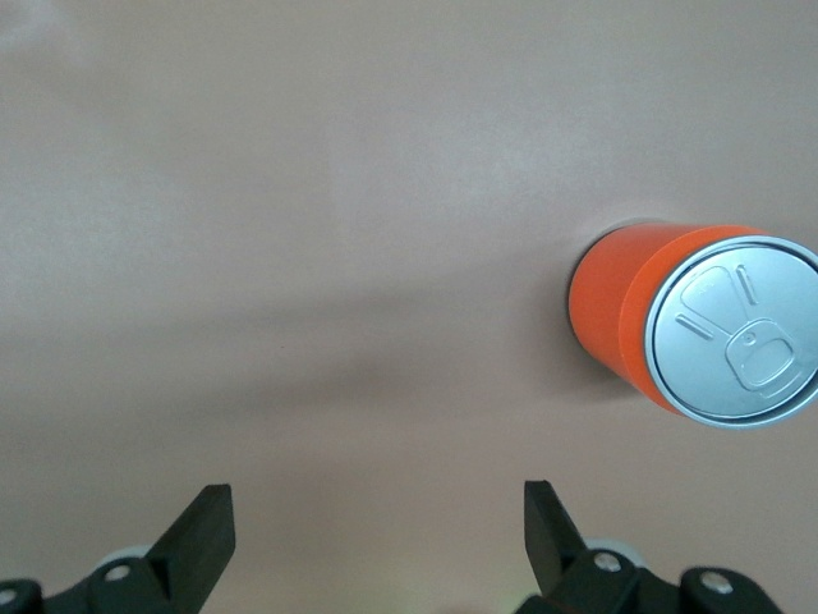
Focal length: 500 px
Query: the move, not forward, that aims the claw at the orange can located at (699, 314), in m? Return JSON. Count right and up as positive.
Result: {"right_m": 0.251, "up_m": 0.027}
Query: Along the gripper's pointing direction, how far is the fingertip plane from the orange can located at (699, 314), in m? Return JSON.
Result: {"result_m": 0.245}
